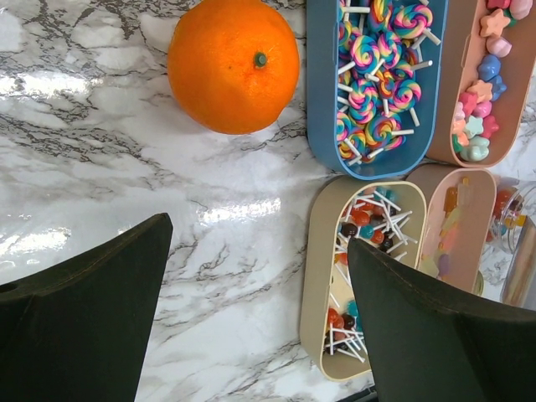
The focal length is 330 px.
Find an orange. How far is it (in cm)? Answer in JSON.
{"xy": [233, 59], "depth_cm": 16.0}
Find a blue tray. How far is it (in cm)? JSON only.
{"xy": [395, 162], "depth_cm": 27.9}
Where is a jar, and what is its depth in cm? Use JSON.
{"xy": [514, 207], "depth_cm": 35.6}
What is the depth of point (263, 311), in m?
0.296
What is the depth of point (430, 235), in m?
0.365
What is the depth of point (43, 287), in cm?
8.1
